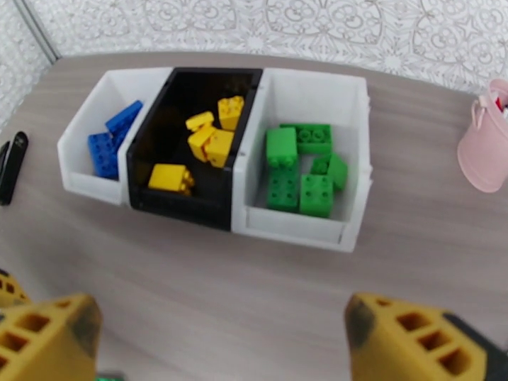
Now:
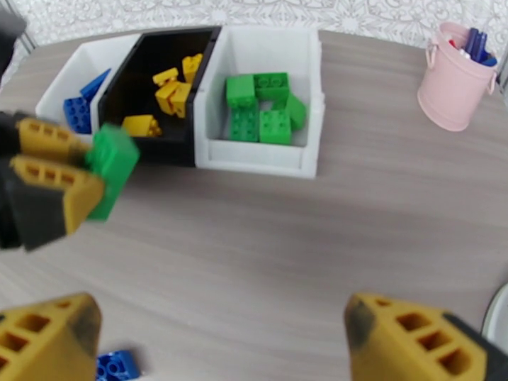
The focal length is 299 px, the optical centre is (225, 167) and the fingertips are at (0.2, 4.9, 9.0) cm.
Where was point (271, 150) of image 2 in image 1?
[311, 222]
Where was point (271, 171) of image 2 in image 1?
[310, 244]
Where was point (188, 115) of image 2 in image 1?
[226, 178]
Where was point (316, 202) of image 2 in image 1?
[350, 274]
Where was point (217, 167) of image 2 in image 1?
[253, 234]
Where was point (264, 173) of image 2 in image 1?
[302, 245]
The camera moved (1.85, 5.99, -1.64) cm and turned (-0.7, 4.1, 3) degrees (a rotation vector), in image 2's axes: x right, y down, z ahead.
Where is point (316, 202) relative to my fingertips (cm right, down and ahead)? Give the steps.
Match in image 1: (350, 274)
Lens distortion: too large to triangulate
Depth by eye ≈ 28.8 cm
Right of the camera ≈ 9.1 cm
Down from the camera ≈ 3.5 cm
From the fingertips = (right, down, depth) - fingertips = (9.1, 3.5, 28.8) - (0.2, 4.9, 9.0) = (8.9, -1.4, 19.8) cm
Between the fingers? no
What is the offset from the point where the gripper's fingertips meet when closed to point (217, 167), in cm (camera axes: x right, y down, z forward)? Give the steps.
Match in image 1: (253, 234)
Lens distortion: small
With the camera's turn undone = (253, 234) rotated by (0.7, -4.1, -3) degrees = (235, 229)
Disparity in y = 229 - 167 = 62 px
Pixels from centre = 229 - 167 = 62 px
Depth = (focal length × move down - pixels from centre × move ahead) / disparity = (299 × 5.99 - 62 × (-1.64)) / 62 = (1791.01 - (-101.68)) / 62 = 1892.69 / 62 = 30.5 cm
Right of the camera = (x - centre x) × depth / focal length = (217 - 225) × 30.5 / 299 = -0.8 cm
Down from the camera = (y - centre y) × depth / focal length = (167 - 167) × 30.5 / 299 = 0.0 cm
From the fingertips = (right, down, depth) - fingertips = (-0.8, 0.0, 30.5) - (0.2, 4.9, 9.0) = (-1.0, -4.9, 21.5) cm
Between the fingers? no
